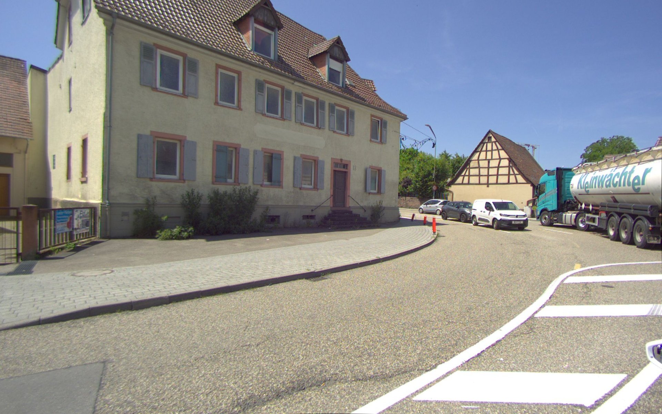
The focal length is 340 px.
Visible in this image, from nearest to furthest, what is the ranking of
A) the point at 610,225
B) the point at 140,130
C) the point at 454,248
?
the point at 454,248, the point at 140,130, the point at 610,225

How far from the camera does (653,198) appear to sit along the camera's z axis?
12.4 m

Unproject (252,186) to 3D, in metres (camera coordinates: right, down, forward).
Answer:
(-3.71, -1.02, 15.53)

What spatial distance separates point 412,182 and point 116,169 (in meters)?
35.7

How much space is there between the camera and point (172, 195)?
13.0 metres

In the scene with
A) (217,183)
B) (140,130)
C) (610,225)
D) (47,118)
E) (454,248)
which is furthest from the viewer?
(47,118)

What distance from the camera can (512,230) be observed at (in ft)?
60.7

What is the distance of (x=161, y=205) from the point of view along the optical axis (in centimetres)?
1262

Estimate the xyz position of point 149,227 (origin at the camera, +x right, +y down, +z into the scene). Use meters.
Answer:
(-6.63, 0.64, 12.23)

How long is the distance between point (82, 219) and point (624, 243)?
19364 mm

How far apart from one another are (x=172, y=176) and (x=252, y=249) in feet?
18.4

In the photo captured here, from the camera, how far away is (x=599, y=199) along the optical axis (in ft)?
54.9

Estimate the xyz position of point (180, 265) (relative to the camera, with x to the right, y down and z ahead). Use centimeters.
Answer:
(-332, 117, 738)

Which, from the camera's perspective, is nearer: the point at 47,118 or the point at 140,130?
the point at 140,130

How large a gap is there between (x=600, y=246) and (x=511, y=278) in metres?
8.11

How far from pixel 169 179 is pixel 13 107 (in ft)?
50.9

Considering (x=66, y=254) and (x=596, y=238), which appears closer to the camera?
(x=66, y=254)

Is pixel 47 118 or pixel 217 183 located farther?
pixel 47 118

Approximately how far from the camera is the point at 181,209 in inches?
519

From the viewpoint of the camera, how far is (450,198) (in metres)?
39.1

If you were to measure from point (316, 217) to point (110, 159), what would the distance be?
381 inches

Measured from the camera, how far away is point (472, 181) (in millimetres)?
37466

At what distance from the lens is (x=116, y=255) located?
829 centimetres
